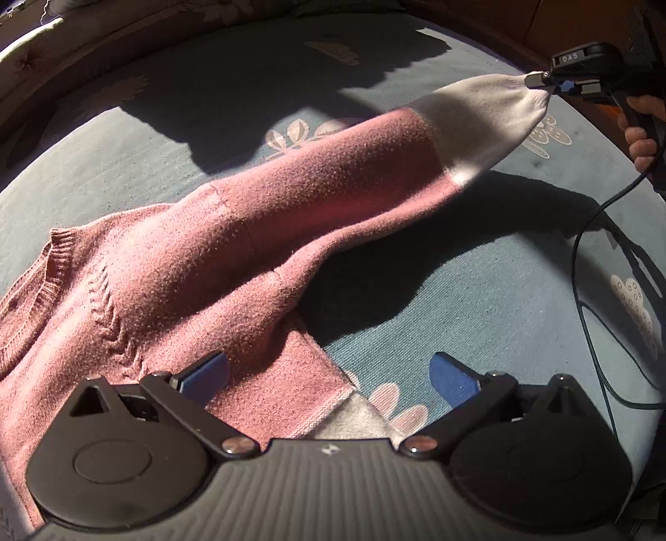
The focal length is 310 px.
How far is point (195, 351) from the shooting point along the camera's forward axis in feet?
0.59

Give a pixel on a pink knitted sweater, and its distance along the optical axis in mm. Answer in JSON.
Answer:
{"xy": [174, 283], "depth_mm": 190}

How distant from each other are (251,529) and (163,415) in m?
0.05

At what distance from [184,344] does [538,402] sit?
19.0 centimetres

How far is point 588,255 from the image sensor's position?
265 mm

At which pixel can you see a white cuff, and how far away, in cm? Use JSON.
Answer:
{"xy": [487, 121], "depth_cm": 23.5}

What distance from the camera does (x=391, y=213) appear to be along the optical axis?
227 millimetres

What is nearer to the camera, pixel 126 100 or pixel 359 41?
pixel 126 100

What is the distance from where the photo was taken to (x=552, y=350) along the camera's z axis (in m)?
0.21

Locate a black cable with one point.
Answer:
[574, 267]

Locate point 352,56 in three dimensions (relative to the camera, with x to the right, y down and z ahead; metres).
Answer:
(0.039, -0.389, 0.435)

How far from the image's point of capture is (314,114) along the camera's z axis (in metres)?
0.33

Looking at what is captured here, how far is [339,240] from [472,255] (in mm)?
121

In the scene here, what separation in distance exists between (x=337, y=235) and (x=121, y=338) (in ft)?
0.55

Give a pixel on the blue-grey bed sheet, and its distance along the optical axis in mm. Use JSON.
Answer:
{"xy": [478, 316], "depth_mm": 219}

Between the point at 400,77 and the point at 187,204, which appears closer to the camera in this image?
the point at 187,204

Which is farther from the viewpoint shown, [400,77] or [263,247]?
[400,77]

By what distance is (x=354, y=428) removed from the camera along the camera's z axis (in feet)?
0.56

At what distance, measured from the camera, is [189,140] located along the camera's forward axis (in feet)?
0.97

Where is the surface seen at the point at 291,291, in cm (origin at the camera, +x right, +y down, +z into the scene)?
(-2.5, 0.7, 20.3)

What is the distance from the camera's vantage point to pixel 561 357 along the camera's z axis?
205 mm
